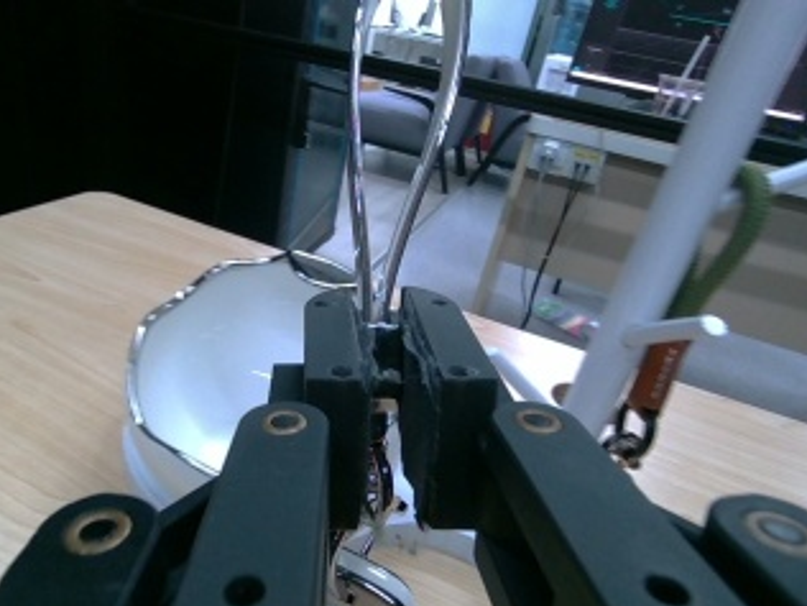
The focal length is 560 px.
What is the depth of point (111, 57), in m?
1.28
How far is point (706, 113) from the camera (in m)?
0.18
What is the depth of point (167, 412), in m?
0.28
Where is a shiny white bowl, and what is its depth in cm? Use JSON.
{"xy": [223, 356], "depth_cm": 30.4}
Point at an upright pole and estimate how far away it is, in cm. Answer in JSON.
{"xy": [698, 190], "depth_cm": 19.0}
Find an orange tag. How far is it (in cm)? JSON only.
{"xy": [660, 377], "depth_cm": 21.8}
